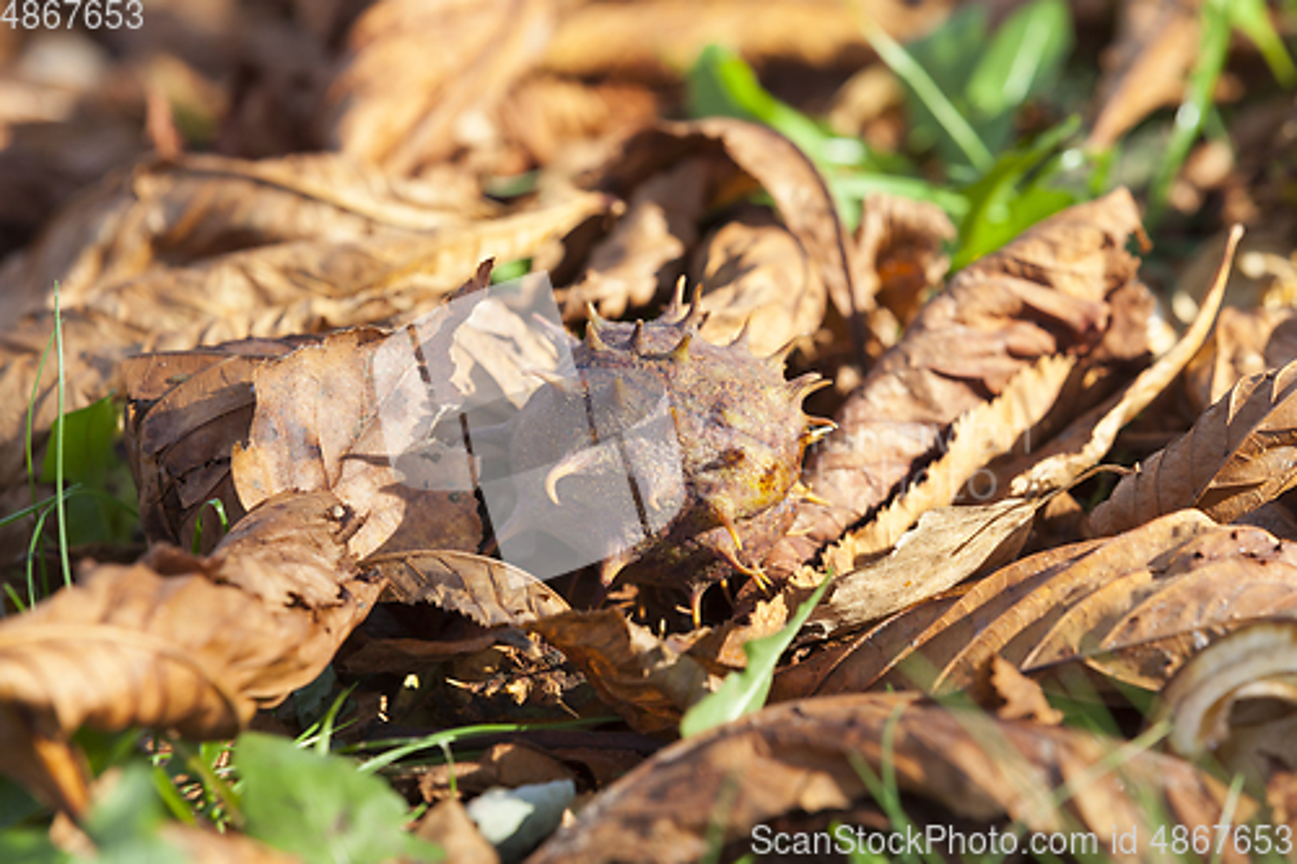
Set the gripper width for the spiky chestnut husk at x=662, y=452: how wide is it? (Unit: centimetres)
Approx. 4.8 centimetres.
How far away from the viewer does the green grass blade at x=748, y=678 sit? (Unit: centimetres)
Approx. 16.3 centimetres.
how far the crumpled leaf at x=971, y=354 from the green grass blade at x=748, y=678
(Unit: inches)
Approx. 3.7 inches.
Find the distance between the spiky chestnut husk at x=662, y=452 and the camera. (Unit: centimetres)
Approx. 17.4 centimetres.
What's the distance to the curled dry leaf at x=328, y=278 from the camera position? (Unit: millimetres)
Approx. 262 millimetres.
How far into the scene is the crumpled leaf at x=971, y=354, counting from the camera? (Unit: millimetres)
Approx. 228 millimetres.
